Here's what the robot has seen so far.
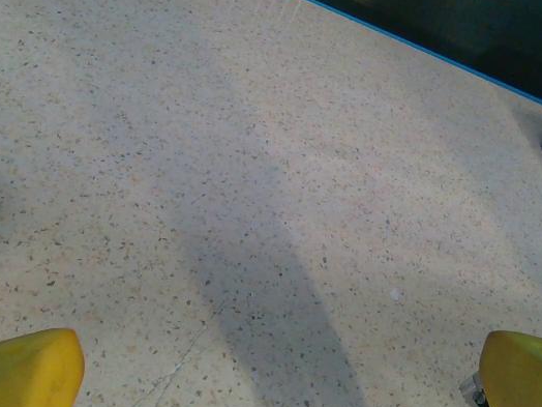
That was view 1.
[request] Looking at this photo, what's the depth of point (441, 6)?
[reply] About 59 centimeters
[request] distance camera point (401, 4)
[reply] About 59 centimeters
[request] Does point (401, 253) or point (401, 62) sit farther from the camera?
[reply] Point (401, 62)
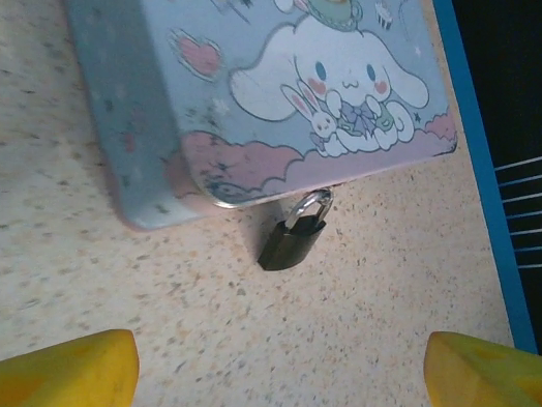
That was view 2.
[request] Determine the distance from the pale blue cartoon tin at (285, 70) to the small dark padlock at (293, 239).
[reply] About 9 centimeters
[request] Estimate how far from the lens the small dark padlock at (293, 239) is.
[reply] About 20 centimeters
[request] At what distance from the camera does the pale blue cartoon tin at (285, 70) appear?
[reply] About 15 centimeters
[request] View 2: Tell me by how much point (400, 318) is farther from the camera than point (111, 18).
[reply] About 14 centimeters
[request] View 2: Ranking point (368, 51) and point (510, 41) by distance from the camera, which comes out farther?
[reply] Point (510, 41)
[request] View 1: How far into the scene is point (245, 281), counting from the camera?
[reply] About 28 centimeters
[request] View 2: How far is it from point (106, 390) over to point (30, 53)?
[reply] About 15 centimeters
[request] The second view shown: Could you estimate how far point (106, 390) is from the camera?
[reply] About 8 centimeters
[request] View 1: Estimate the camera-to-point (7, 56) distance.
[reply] About 31 centimeters
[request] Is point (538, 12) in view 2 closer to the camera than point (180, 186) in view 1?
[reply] Nope
